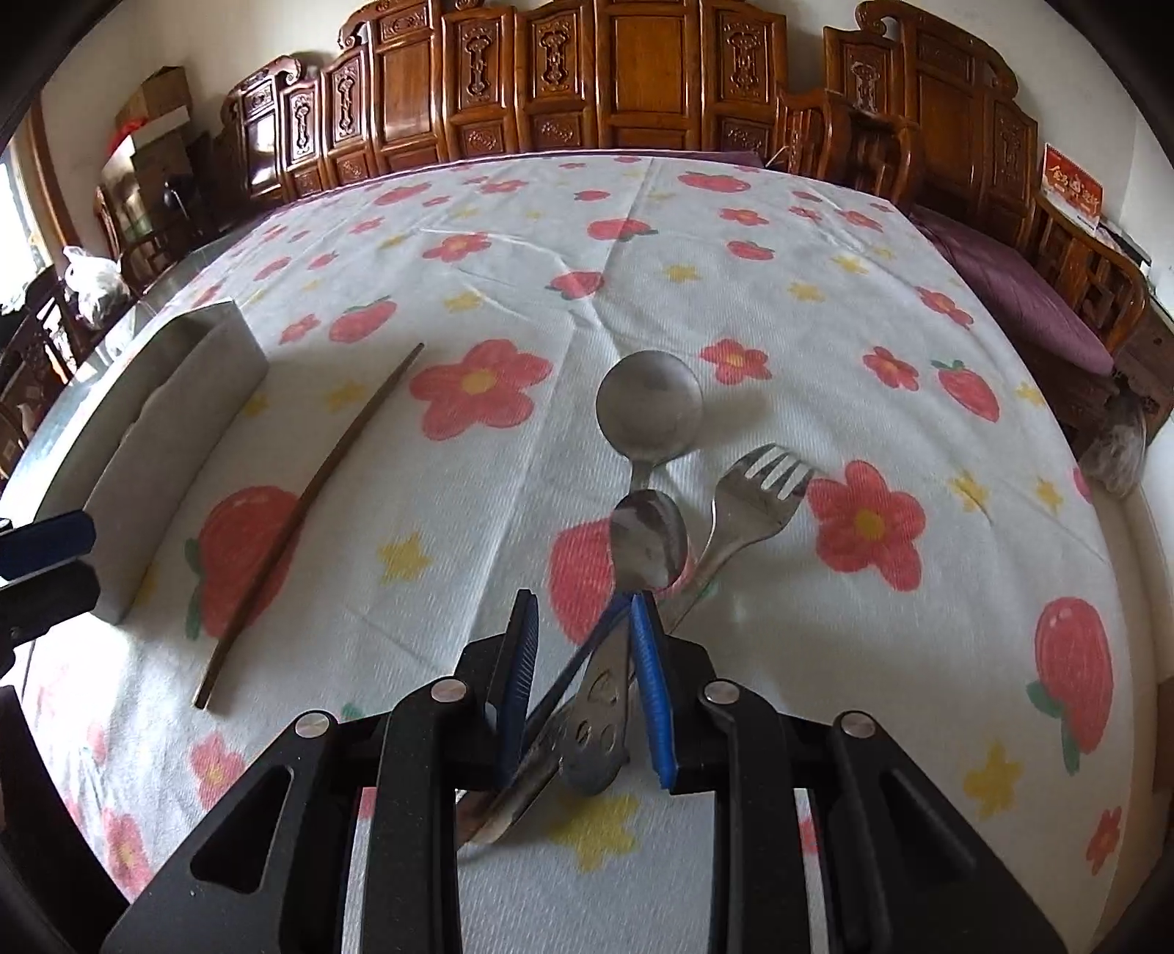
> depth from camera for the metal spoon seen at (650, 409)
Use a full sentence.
From the viewpoint of this photo, the metal spoon seen at (650, 409) is 6.6 inches away.
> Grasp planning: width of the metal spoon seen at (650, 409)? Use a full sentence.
From the image, the width of the metal spoon seen at (650, 409) is estimated at 1.7 inches.
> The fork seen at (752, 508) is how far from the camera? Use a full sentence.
Looking through the camera, the fork seen at (752, 508) is about 5.5 inches away.
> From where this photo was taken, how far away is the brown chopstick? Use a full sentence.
Along the camera's viewing axis, the brown chopstick is 7.4 inches out.
